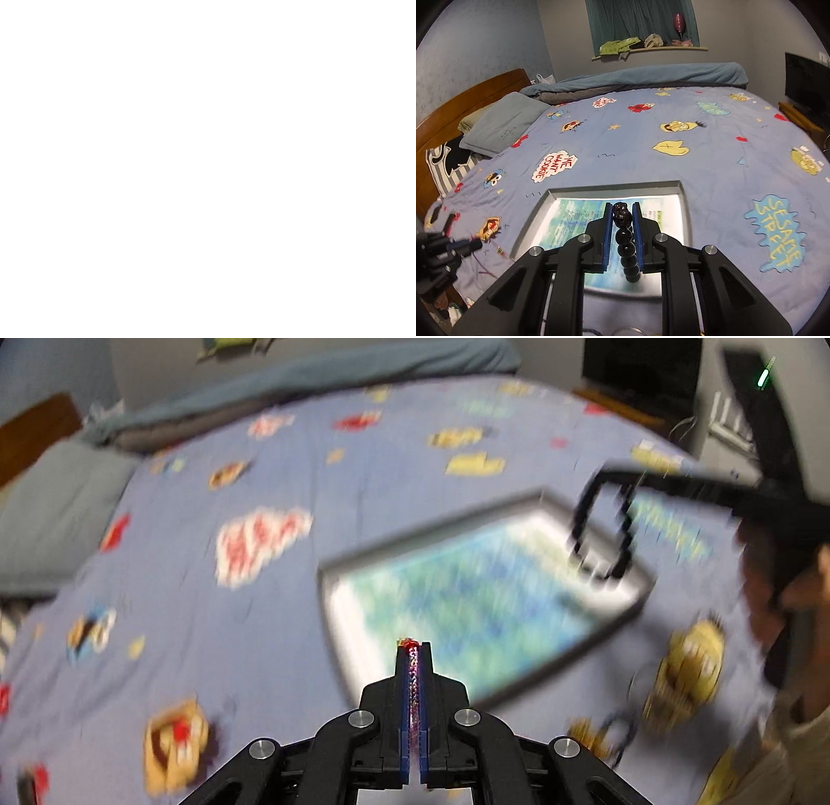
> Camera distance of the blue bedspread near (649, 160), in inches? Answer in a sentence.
The blue bedspread near (649, 160) is at a depth of 15.4 inches.
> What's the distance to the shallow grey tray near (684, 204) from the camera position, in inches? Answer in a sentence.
In camera coordinates, the shallow grey tray near (684, 204) has a depth of 9.5 inches.
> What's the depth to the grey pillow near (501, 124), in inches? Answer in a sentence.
The grey pillow near (501, 124) has a depth from the camera of 30.4 inches.
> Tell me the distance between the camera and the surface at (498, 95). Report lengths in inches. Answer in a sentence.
From the lens, the surface at (498, 95) is about 41.3 inches away.
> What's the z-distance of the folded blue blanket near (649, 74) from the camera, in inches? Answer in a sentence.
In camera coordinates, the folded blue blanket near (649, 74) has a depth of 37.9 inches.
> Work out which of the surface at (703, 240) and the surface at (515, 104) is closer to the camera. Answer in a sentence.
Of the surface at (703, 240) and the surface at (515, 104), the lower depth value goes to the surface at (703, 240).
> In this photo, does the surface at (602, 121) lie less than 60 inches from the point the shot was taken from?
yes
